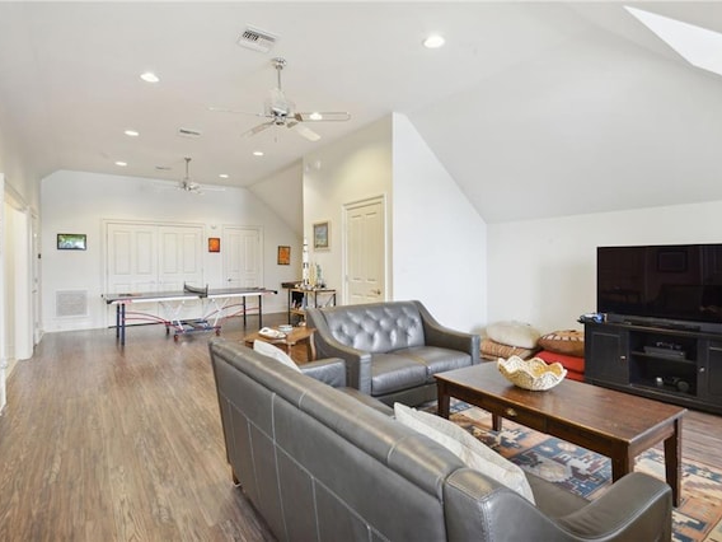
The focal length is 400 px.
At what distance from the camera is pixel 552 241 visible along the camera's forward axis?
199 inches

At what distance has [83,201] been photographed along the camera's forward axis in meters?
7.78

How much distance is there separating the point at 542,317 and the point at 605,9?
354cm

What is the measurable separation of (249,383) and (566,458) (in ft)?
6.86

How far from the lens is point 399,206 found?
4.82 metres

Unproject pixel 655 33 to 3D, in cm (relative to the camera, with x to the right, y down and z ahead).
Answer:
(188, -152, 260)

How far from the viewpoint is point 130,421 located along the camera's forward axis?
3244 mm

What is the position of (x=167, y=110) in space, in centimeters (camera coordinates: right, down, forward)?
(-221, -183, 458)

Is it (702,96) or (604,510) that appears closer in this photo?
(604,510)

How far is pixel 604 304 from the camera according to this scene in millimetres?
4087

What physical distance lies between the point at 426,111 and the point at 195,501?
4.23 m

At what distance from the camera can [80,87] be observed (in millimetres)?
3920

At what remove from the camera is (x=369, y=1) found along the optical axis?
268 cm

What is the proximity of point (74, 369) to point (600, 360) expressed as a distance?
230 inches

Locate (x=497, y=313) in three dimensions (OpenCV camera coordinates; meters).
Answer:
(1.90, 0.59, 5.66)

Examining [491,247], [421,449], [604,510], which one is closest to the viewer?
[421,449]

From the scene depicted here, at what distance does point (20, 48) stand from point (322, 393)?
372cm

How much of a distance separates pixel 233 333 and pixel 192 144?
129 inches

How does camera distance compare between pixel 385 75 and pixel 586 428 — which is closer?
pixel 586 428

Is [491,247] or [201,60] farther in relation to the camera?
[491,247]

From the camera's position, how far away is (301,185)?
7.86 m

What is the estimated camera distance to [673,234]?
4021 millimetres

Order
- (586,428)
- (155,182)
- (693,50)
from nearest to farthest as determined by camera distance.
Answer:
(586,428), (693,50), (155,182)
